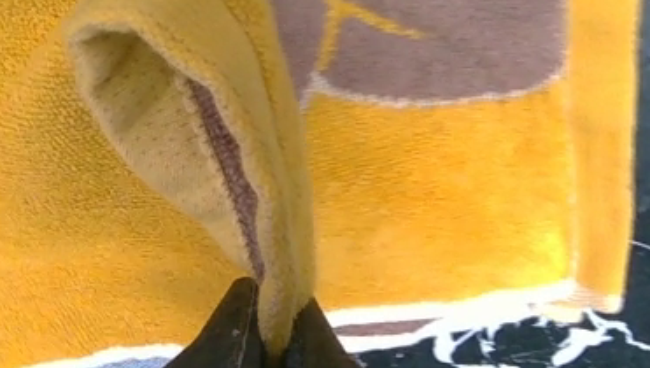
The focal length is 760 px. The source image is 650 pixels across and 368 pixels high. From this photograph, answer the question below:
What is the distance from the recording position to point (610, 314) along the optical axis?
0.234 meters

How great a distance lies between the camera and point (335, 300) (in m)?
0.210

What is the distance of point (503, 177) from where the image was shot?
0.193 metres

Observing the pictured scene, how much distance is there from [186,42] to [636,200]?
14.3cm

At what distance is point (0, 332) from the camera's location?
8.33 inches

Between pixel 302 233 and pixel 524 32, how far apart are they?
0.070m

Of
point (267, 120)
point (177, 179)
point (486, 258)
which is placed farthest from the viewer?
point (486, 258)

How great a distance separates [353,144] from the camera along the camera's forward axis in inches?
7.45

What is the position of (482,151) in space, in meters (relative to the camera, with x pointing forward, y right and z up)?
(0.189, 0.039, 0.008)

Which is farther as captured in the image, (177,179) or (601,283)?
(601,283)

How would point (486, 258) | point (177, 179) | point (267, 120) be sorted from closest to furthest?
point (267, 120) → point (177, 179) → point (486, 258)

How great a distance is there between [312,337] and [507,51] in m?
0.092

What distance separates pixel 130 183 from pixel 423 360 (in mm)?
114

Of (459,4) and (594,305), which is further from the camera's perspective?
(594,305)

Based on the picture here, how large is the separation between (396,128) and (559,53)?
0.041m

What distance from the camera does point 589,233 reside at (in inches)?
7.85

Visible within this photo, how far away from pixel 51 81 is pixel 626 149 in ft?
0.440

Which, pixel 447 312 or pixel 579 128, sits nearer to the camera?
pixel 579 128

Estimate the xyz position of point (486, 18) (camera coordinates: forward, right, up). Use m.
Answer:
(0.167, 0.035, 0.036)

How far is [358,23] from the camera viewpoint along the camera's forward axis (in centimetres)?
17.2

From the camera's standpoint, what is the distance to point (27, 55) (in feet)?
0.552

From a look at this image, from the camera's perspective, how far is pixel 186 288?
203 millimetres

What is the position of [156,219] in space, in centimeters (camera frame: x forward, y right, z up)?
(18.7, -4.2, -0.9)
